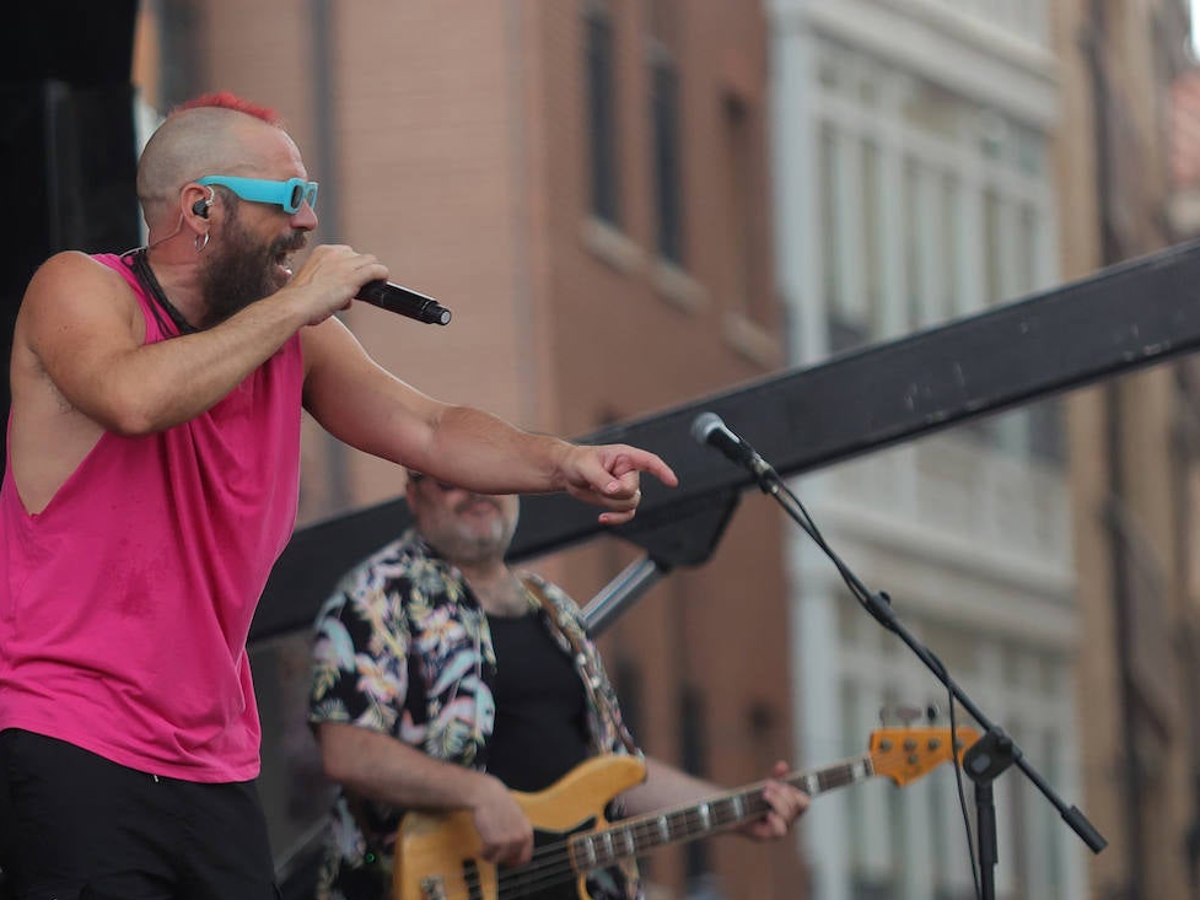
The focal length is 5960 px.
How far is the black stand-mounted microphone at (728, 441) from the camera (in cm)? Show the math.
Opposite edges: (702, 412), (773, 479)
Real size across the line of sight ≈ 19.0 cm
Size in the image = √((773 - 702)² + (479 - 412)²) = 98 px
Depth = focal length × real size / size in the image = 5960 × 19.0 / 98 = 1155.5 cm
